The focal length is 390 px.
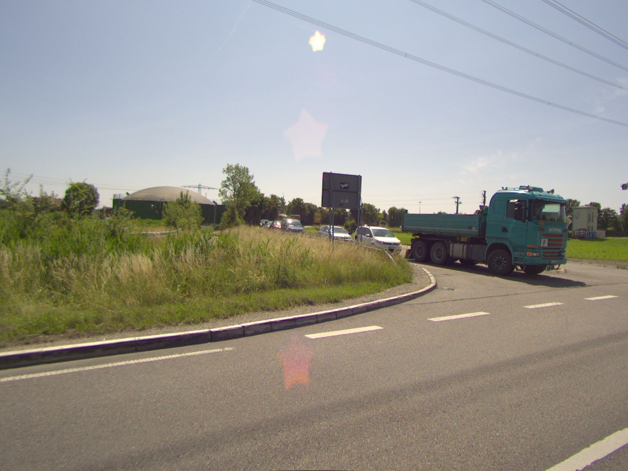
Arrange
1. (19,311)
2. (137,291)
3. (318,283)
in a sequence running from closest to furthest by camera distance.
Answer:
(19,311), (137,291), (318,283)

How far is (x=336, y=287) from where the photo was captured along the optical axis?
914cm

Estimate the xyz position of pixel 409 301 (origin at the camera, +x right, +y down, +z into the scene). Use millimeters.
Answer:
(2233, 1482, 8995)

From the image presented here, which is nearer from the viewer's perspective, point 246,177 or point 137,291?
point 137,291

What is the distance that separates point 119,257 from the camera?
8054mm

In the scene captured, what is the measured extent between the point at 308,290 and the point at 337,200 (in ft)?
35.7

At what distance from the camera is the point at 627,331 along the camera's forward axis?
6447 millimetres

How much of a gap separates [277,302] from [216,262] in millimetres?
2581

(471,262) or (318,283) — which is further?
(471,262)

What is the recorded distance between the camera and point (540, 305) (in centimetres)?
876

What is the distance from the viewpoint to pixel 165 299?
23.8 feet

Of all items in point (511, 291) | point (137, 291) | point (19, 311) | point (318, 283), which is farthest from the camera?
point (511, 291)

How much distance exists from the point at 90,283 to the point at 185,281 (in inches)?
82.4

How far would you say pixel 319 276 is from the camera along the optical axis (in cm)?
1041

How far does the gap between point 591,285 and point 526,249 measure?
2464 mm

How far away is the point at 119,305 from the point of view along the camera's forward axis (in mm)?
7034

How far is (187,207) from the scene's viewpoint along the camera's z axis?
42.8 metres

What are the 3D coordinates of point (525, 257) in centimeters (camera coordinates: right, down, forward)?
(804, 79, 1464)

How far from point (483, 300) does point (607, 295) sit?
4097 millimetres

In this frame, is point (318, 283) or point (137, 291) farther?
point (318, 283)

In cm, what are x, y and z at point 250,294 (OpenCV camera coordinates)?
(-122, 109, 741)

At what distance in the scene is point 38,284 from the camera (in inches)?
280

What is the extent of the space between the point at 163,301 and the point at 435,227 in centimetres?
1474
